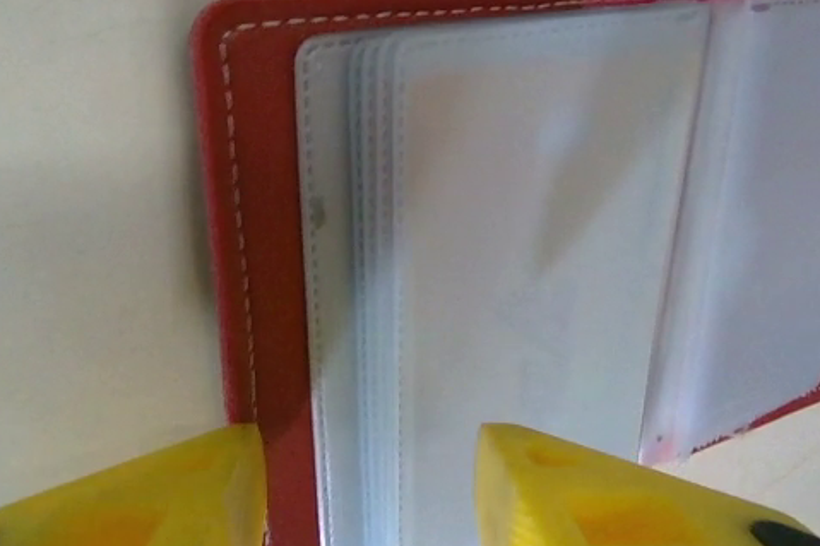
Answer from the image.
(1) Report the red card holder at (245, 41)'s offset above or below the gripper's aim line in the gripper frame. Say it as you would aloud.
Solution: fifty-five millimetres up
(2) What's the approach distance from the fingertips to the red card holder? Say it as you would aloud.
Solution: eleven millimetres
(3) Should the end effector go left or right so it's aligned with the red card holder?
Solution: left
